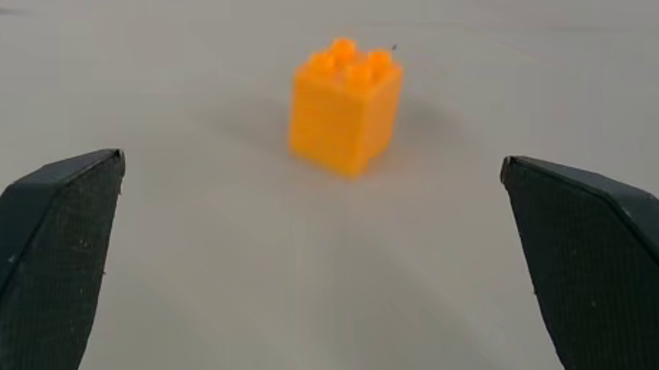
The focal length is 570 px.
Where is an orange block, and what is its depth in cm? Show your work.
Location: (348, 88)
Edges: (292, 97), (394, 116)
Span in the image = √((394 − 292)² + (116 − 97)²) = 104 px
Physical span ≈ 4.2 cm
Depth = focal length × physical span ÷ span in the image = 570 × 4.2 ÷ 104 = 23.0 cm
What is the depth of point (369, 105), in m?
0.207
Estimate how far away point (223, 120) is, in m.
0.243
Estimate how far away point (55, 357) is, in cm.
7.1
